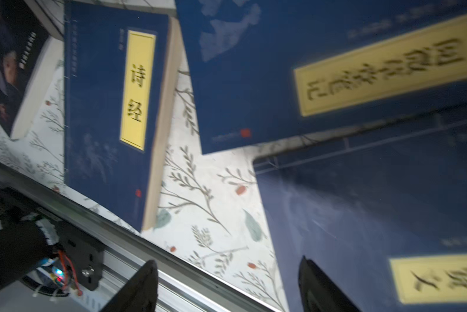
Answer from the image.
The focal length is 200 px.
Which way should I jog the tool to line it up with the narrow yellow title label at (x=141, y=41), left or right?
left
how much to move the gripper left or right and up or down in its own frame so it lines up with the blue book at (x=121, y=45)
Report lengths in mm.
98 millimeters to the left and 94 millimeters up
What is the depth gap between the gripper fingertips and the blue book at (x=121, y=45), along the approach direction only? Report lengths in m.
0.133 meters
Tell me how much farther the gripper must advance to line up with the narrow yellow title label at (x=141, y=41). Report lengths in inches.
4.9 inches
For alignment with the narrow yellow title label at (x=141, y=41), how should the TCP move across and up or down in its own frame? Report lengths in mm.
77 millimeters to the left and 96 millimeters up
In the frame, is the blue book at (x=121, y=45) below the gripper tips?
no
